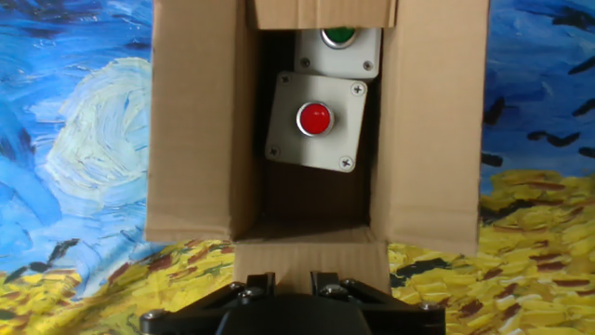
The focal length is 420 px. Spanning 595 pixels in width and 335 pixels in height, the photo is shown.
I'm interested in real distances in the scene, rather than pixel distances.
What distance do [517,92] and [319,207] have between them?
220 millimetres

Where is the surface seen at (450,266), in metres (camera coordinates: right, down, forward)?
(0.148, 0.101, 0.414)

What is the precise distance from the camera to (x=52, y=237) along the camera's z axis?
44.0 centimetres

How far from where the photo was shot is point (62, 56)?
43.8cm

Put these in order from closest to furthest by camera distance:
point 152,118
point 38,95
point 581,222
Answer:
point 152,118 → point 581,222 → point 38,95

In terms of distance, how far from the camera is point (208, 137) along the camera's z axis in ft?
0.906

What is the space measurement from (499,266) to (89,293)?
413mm

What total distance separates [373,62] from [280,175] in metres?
0.142

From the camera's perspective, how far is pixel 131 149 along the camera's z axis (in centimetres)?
43.3

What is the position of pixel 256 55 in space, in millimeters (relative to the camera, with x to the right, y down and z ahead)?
(-34, -85, 333)

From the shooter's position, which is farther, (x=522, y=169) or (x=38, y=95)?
(x=38, y=95)

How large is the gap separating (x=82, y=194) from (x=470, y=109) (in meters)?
0.382

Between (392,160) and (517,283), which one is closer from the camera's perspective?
(392,160)

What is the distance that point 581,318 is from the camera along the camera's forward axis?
0.406 m

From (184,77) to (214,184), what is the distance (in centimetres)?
7.2

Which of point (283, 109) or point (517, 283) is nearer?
point (283, 109)

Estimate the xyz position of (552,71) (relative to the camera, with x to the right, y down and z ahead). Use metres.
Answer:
(0.242, -0.088, 0.404)

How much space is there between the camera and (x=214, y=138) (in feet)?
0.909

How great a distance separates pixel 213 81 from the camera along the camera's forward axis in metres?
0.276

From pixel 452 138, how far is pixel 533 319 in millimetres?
263

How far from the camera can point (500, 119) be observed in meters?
0.408

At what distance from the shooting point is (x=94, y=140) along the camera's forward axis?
43.7 centimetres

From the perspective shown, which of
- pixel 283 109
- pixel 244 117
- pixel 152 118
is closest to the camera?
pixel 152 118
